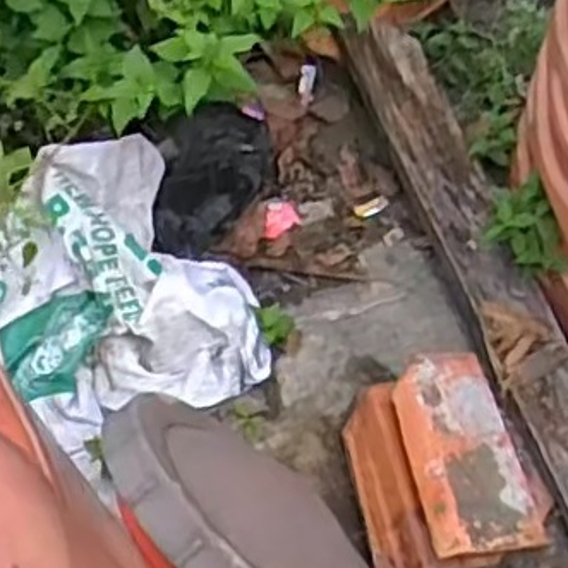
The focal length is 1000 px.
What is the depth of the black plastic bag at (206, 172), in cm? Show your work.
Edge pixels: (202, 106), (202, 258)
True size ~ 25.7 cm
Size in the image = 258 - 106 = 152 px
Distance = focal length * true size / size in the image = 1000 * 25.7 / 152 = 169.1 cm
